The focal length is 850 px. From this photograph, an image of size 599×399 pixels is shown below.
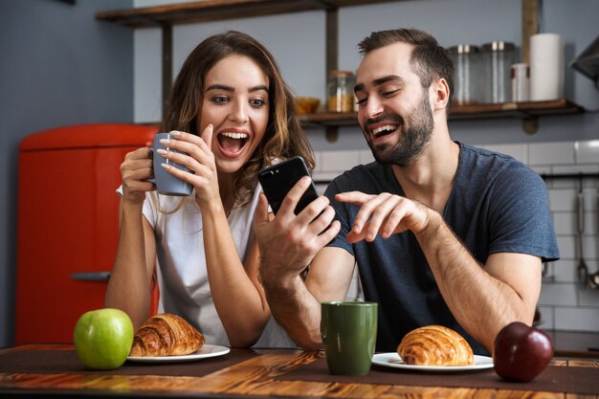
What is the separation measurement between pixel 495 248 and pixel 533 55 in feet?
5.88

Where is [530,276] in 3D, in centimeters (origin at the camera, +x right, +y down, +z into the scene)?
(48, 16, 177)

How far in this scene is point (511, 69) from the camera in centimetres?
346

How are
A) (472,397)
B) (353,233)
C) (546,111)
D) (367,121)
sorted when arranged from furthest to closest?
(546,111) → (367,121) → (353,233) → (472,397)

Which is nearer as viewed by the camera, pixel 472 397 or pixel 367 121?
pixel 472 397

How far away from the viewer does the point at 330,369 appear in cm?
136

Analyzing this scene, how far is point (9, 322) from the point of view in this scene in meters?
3.67

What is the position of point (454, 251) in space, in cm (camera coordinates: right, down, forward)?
(31, 10, 167)

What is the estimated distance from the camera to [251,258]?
198 centimetres

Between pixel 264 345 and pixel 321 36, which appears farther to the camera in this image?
pixel 321 36

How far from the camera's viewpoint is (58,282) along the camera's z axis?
3.51 metres

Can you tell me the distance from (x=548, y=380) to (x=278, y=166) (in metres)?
0.56

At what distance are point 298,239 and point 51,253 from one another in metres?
2.25

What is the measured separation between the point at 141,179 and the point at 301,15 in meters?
2.41

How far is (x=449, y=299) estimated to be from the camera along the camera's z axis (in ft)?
5.66

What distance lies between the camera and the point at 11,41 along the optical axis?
3.65m

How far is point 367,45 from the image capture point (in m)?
2.13

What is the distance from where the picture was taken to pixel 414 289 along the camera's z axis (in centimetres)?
197

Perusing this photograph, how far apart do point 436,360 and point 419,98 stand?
872 mm

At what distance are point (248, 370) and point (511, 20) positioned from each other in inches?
103

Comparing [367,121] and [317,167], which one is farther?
[317,167]

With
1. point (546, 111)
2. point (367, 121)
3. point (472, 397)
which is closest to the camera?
point (472, 397)

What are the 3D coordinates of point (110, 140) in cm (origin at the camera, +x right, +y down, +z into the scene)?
(-77, -24, 345)
